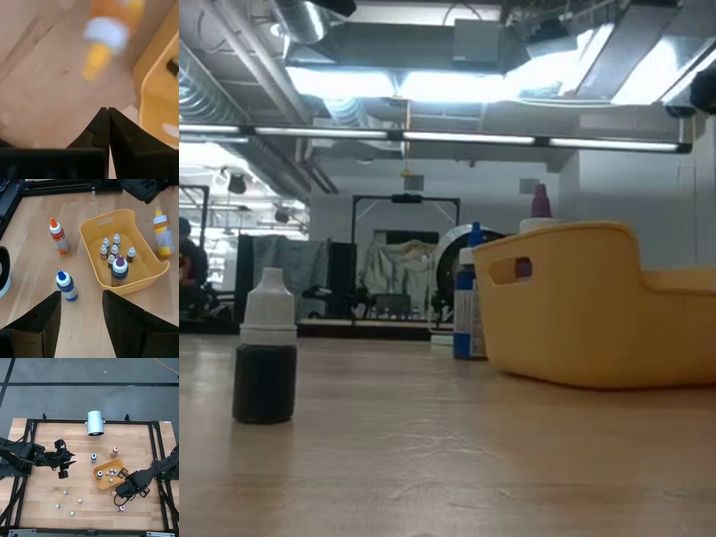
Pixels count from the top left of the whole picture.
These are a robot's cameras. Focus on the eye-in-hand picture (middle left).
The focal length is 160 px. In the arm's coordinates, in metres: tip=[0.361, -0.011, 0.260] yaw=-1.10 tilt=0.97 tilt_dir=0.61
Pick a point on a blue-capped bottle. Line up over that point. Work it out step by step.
Blue-capped bottle: at (67, 286)
Where the gripper would land: (101, 353)
Gap right in the image: about -0.053 m
Gap up in the image: about 0.114 m
Image right, in the arm's axes = (cos(yaw), sin(yaw)) = (cos(-1.10), sin(-1.10)) = (0.454, -0.891)
Image up, in the arm's axes = (-sin(yaw), cos(yaw)) = (0.891, 0.454)
Move = gap right * image right + gap up * image up = -0.053 * (0.454, -0.891) + 0.114 * (0.891, 0.454) = (0.078, 0.099) m
Target = tip + move = (0.361, -0.011) + (0.078, 0.099) = (0.439, 0.088) m
Distance to move = sqrt(0.078^2 + 0.099^2) = 0.126 m
Lined up to begin with (within 0.02 m)? 0.126 >= 0.02, so no
